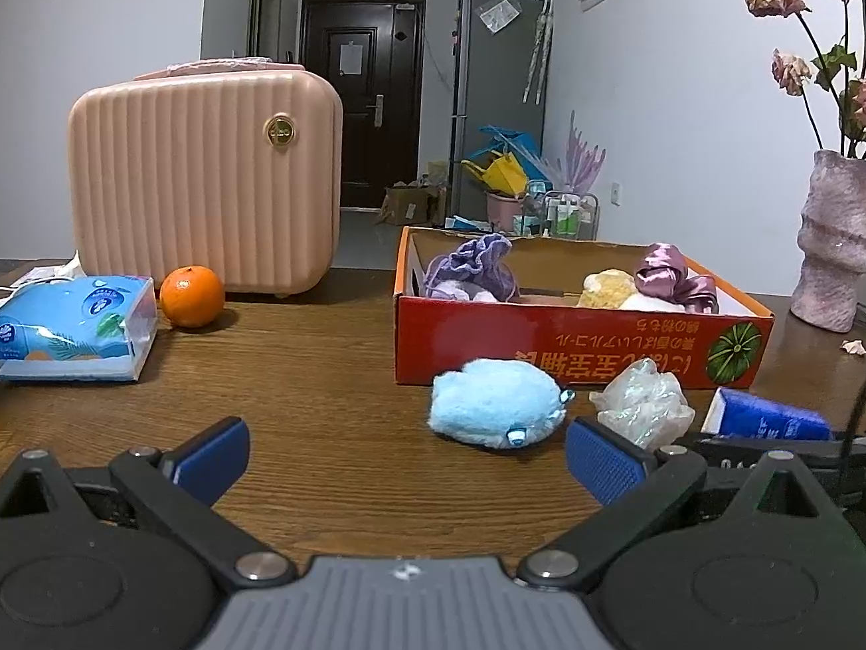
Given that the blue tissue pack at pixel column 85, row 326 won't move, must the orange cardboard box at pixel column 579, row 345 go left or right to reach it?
Left.
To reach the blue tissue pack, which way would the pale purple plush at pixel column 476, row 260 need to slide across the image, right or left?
Left.
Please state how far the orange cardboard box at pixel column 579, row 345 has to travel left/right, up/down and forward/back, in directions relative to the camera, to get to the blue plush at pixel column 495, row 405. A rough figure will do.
Left: 7cm, then down: 3cm, then back: 6cm.
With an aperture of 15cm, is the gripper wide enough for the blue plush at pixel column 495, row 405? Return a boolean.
True
